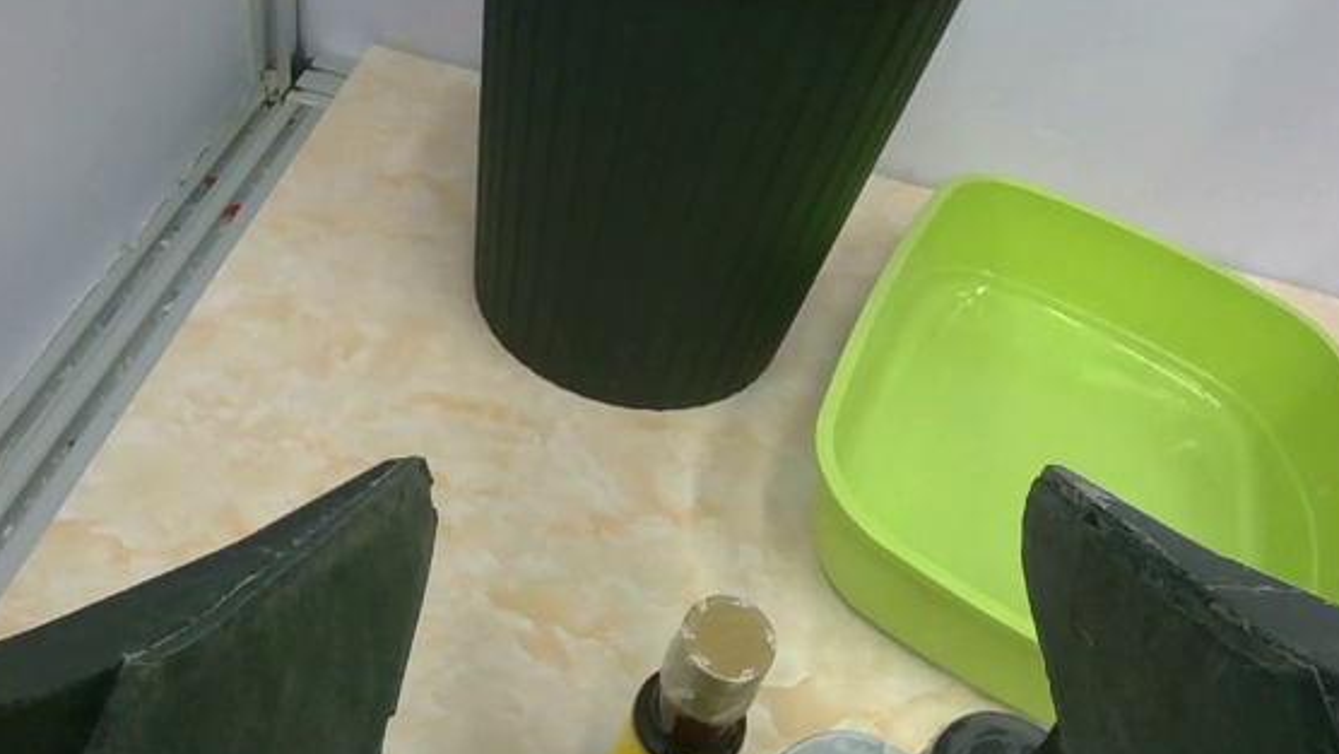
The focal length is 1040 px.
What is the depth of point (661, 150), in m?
0.440
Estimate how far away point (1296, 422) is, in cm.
63.3
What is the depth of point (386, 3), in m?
0.735
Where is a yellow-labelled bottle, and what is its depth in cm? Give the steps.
Position in the image: (682, 731)
Edge pixels: (652, 676), (745, 716)
Size in pixels = √((745 − 652)² + (716 − 676)²) = 101 px
Real size ≈ 3.0 cm
Distance from the camera = focal length × real size ÷ size in pixels = 1040 × 3.0 ÷ 101 = 30.9 cm
